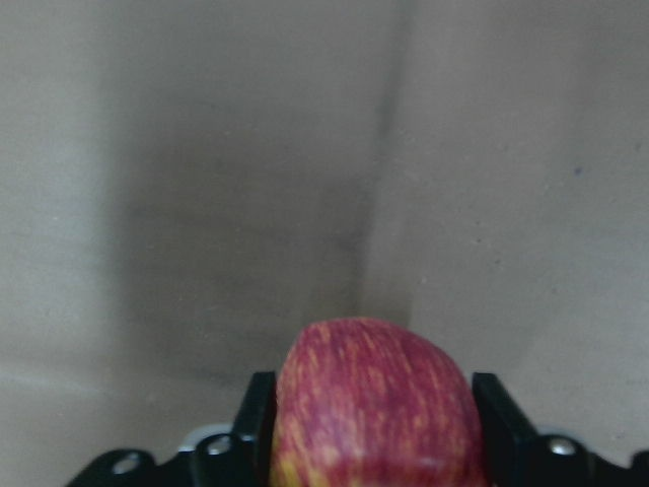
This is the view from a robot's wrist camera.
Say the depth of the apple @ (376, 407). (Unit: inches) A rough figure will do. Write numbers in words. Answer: Four inches.
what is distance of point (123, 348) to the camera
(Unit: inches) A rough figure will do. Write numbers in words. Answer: Six inches.
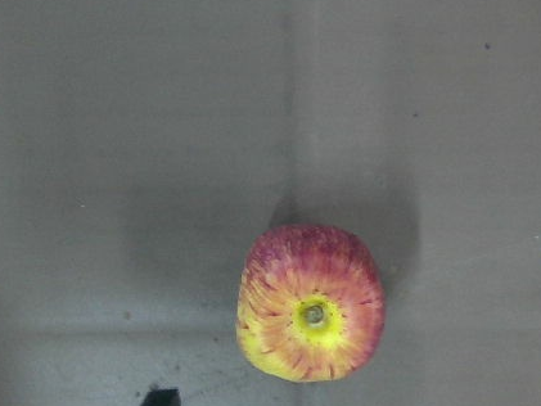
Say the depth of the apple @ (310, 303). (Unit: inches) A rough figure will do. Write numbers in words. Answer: Ten inches.
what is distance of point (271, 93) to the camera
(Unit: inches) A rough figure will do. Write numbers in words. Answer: Eleven inches.
